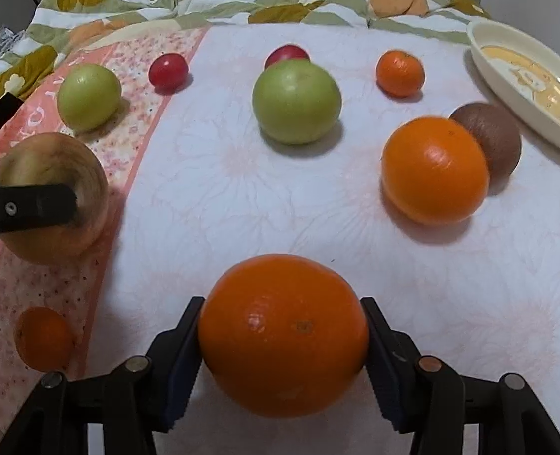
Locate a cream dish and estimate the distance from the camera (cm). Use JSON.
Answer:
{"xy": [479, 33], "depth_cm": 22.3}

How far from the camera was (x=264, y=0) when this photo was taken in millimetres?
671

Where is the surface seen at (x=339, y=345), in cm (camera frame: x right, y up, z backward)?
(1.7, -3.4, -8.3)

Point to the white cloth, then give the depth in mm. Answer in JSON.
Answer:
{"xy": [230, 197], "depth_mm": 168}

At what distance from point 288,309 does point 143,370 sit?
1.74 inches

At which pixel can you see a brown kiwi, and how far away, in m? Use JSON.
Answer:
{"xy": [492, 143], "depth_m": 0.139}

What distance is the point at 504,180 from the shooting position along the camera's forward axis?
166 mm

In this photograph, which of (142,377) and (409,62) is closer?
(142,377)

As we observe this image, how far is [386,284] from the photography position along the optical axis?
141 millimetres

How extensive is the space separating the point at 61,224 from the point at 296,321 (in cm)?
12.0

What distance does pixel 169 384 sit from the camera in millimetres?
68

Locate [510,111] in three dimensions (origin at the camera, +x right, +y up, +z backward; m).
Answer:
(0.202, 0.102, -0.198)

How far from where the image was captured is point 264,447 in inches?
4.29

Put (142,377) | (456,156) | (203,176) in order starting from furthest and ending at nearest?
1. (203,176)
2. (456,156)
3. (142,377)

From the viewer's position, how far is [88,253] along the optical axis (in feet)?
0.515

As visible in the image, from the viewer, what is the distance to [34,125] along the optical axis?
0.711 feet

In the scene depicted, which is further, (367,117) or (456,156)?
(367,117)

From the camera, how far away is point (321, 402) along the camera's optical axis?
0.083 meters

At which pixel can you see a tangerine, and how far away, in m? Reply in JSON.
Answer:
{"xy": [44, 339], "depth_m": 0.110}

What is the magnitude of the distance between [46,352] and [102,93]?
17.6cm

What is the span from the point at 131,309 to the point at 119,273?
23 mm
